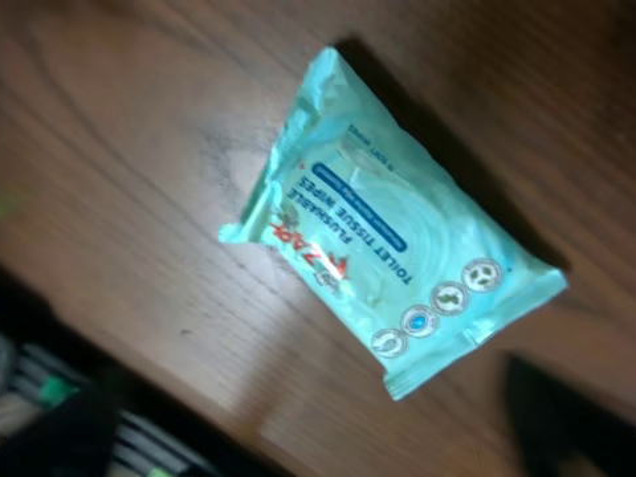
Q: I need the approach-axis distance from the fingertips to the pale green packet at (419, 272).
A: roughly 0.074 meters
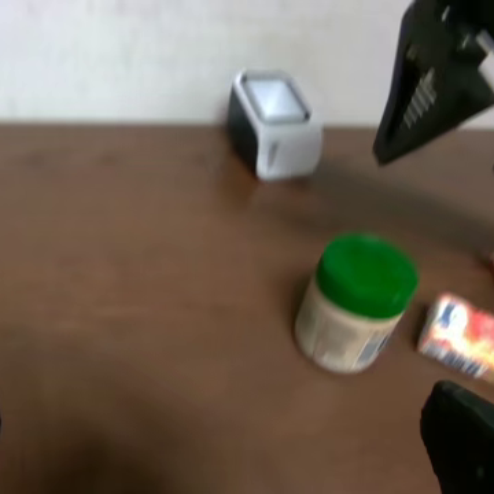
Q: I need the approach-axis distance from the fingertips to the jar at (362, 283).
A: roughly 0.177 meters
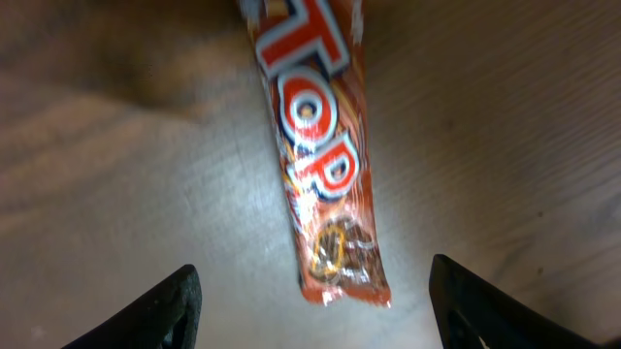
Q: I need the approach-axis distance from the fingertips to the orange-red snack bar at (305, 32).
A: roughly 0.048 meters
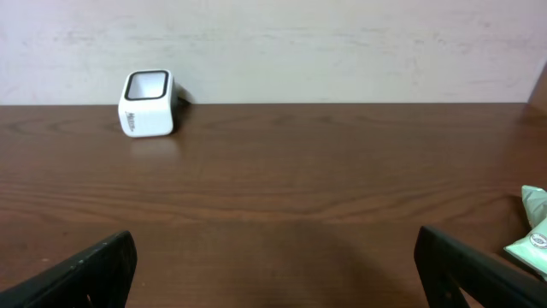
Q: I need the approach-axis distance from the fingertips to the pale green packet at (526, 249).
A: roughly 0.135 meters
